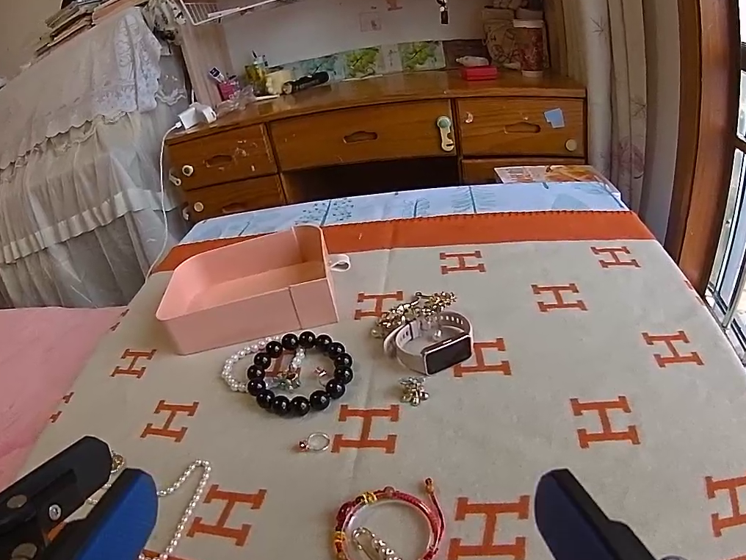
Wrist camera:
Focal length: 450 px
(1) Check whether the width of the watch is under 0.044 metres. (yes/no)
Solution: no
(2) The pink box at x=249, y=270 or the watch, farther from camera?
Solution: the pink box
